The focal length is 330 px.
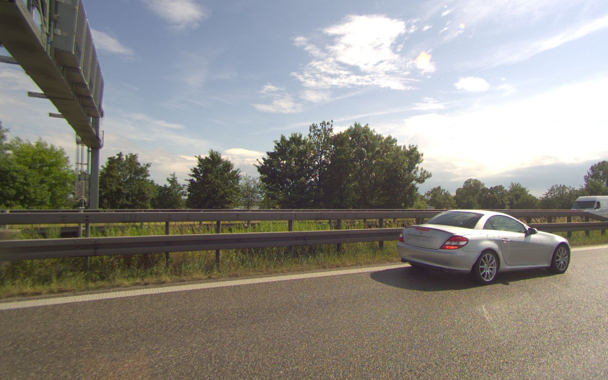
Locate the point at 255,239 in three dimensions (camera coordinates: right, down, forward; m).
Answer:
(-1.00, 0.99, 6.92)

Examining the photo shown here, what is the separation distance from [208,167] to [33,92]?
26874 mm

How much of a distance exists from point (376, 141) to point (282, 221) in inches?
1113

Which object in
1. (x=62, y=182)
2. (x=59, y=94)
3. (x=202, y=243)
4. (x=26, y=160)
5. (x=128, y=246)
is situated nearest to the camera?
(x=128, y=246)

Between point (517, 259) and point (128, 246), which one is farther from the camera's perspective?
point (517, 259)

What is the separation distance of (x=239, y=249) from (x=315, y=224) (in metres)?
2.13

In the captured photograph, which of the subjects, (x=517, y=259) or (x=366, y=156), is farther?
(x=366, y=156)

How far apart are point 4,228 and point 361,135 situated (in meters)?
32.9

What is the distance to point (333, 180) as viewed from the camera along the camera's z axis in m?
35.6

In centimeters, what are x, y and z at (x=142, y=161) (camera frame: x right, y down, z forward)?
(-1983, -335, 4111)

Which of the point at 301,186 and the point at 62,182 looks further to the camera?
the point at 62,182

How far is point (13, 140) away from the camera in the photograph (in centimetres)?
3348

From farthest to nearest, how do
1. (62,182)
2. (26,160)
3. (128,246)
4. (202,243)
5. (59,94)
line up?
(62,182) → (26,160) → (59,94) → (202,243) → (128,246)

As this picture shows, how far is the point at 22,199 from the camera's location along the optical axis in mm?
27470

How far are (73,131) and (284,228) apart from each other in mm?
21654

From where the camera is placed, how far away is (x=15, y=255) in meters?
5.19

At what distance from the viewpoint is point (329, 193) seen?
36.0 meters

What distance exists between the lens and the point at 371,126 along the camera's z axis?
38.6 meters

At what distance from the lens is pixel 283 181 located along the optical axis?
124 ft

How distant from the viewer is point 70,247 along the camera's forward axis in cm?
551

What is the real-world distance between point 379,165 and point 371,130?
5563 millimetres

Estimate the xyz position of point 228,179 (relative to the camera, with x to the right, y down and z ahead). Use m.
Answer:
(-9.50, -1.22, 41.97)

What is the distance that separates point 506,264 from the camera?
635cm
